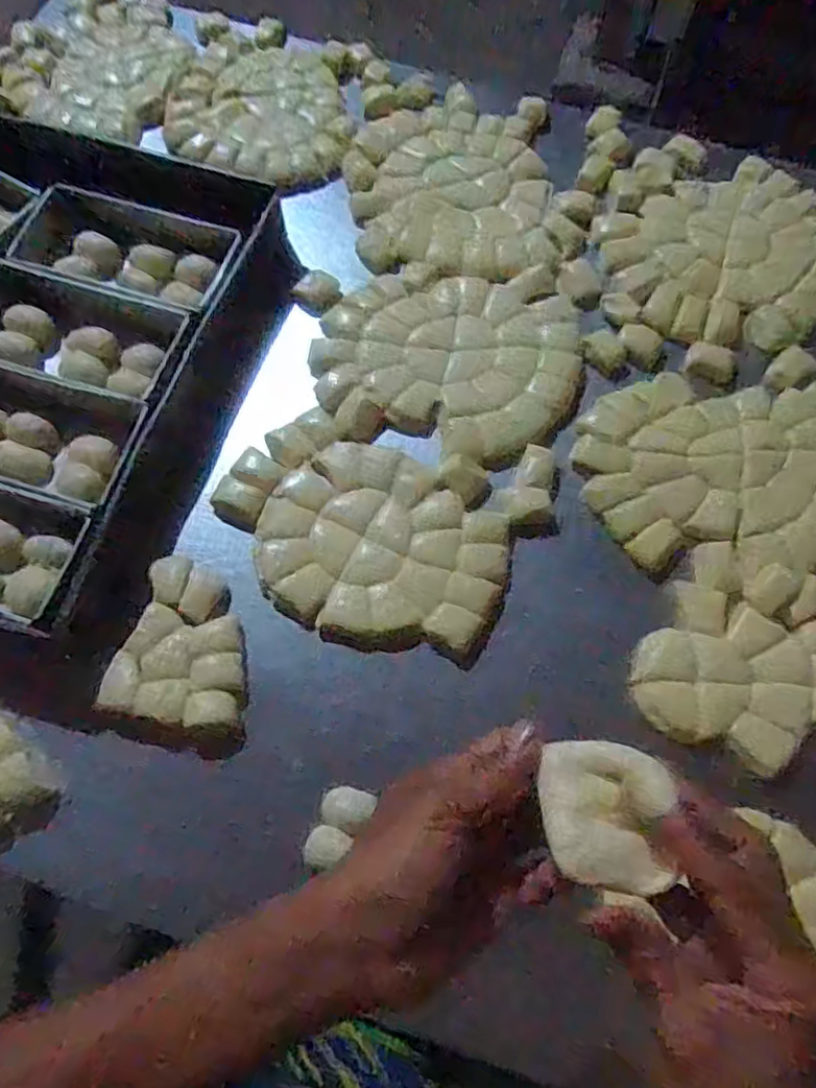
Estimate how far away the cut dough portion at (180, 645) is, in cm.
54.1
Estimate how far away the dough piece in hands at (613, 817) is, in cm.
30.4
